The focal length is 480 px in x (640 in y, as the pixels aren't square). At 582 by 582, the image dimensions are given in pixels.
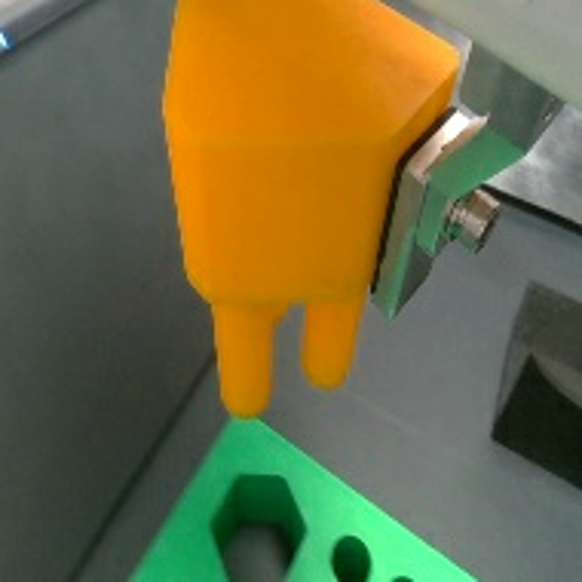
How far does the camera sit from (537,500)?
0.336 meters

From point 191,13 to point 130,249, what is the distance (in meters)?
0.247

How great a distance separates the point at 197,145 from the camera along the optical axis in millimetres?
96

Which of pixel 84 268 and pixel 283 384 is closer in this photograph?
pixel 84 268

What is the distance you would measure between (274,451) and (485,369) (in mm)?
200

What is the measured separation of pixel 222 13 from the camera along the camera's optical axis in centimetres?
11.5

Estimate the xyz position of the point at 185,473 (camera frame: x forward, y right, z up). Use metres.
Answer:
(0.333, -0.074, -0.096)

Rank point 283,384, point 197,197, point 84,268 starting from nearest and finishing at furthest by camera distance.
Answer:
point 197,197 < point 84,268 < point 283,384

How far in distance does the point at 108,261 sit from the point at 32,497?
0.399ft

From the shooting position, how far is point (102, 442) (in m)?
0.311

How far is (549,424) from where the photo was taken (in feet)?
1.069

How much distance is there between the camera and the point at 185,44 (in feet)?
0.350

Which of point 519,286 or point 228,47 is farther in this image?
point 519,286

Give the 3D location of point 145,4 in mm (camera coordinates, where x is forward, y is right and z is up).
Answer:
(378, -116, 171)

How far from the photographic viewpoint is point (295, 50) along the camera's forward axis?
0.109 meters

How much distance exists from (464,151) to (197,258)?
0.062 metres

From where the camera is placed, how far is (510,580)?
12.06 inches

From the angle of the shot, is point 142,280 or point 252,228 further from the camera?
point 142,280

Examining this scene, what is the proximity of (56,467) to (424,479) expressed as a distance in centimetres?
24.4

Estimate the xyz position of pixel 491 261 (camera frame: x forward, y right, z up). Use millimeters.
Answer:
(462, 192, 21)

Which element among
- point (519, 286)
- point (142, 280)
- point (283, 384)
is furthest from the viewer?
point (519, 286)

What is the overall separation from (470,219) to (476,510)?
274mm

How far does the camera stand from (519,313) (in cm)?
40.1
